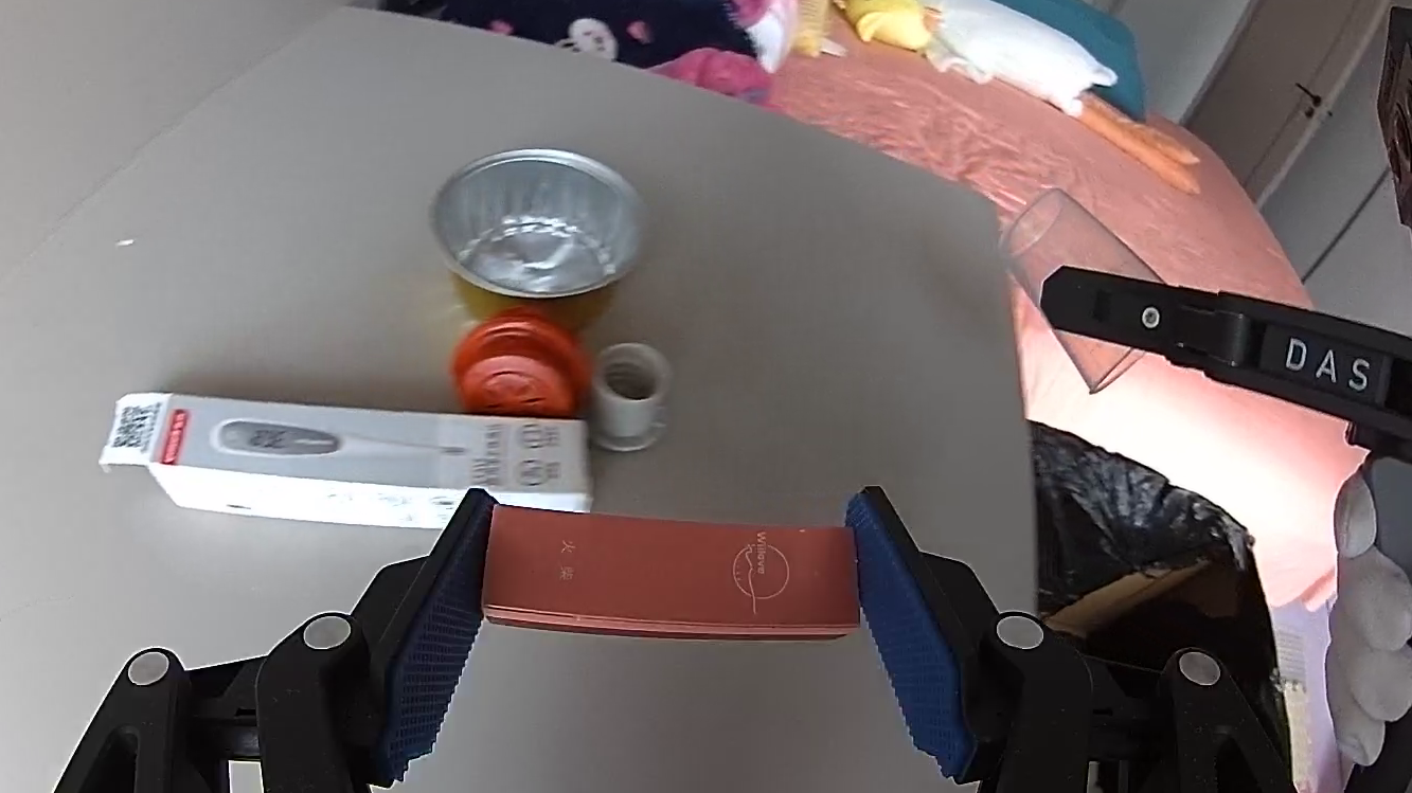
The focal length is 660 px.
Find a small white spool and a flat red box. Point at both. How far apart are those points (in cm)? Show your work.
Small white spool: at (633, 393), depth ~ 22.0 cm
Flat red box: at (671, 581), depth ~ 10.4 cm
Difference in the image plane ~ 2.8 cm
Depth difference = 22.0 - 10.4 = 11.6 cm
Total distance = sqrt(difference in the image plane**2 + depth difference**2) = sqrt(2.8**2 + 11.6**2) = 11.9 cm
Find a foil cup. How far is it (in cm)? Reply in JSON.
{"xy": [538, 232], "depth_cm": 27.7}
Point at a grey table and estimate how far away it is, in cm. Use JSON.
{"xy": [199, 190], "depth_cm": 25.5}
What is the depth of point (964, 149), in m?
1.042
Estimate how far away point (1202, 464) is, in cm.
82.3
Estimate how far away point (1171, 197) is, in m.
1.219
